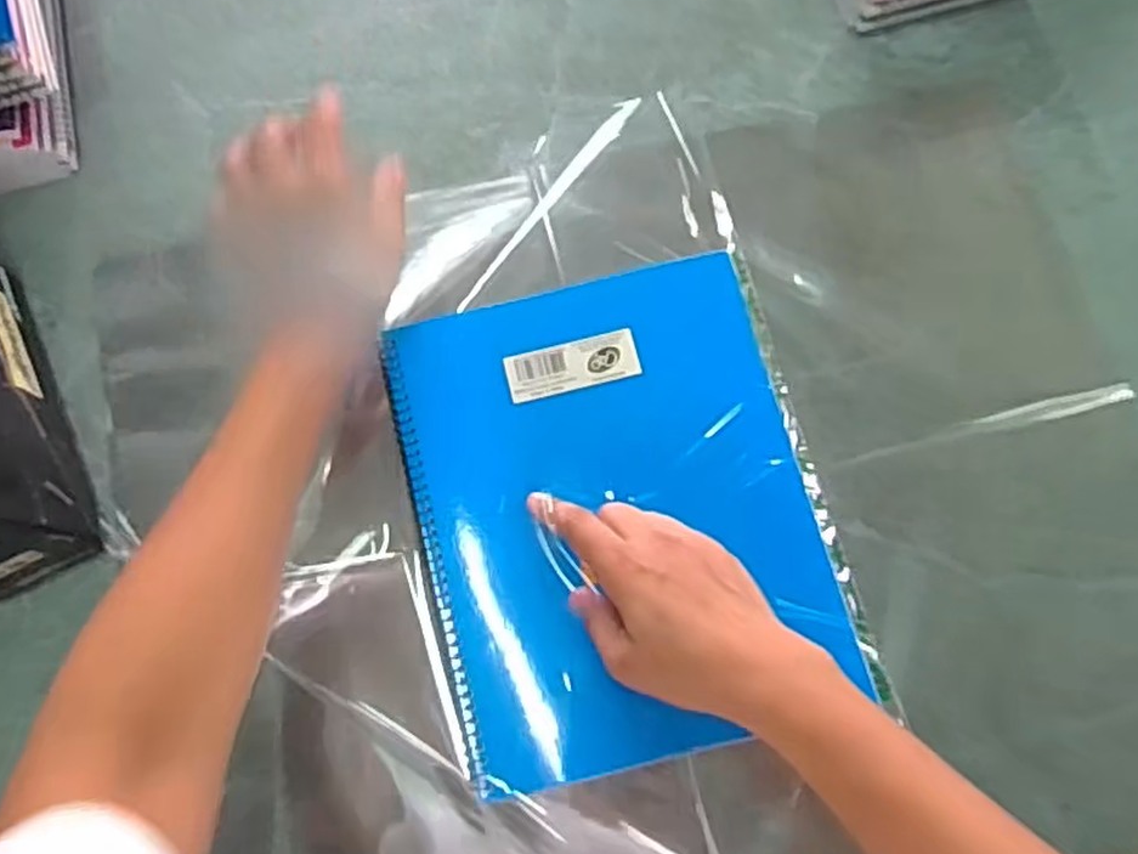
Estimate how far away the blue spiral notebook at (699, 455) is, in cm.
45.7
